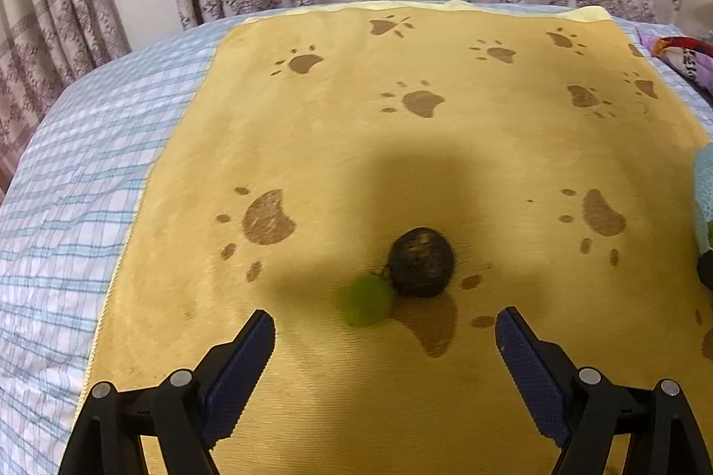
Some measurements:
**Set the gripper width for the small green fruit located at 363,300: how wide is it?**
3.2 centimeters

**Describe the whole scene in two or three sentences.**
A yellow cloth printed with brown paw prints is spread over a blue and white checked fabric, with patterned curtains behind it. Near the middle of the cloth, a dark round object sits next to a smaller green one. Two black gripper fingers reach in from the bottom of the view.

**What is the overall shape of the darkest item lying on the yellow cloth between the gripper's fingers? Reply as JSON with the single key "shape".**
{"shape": "round"}

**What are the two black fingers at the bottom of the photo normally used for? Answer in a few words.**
Gripping and picking up objects

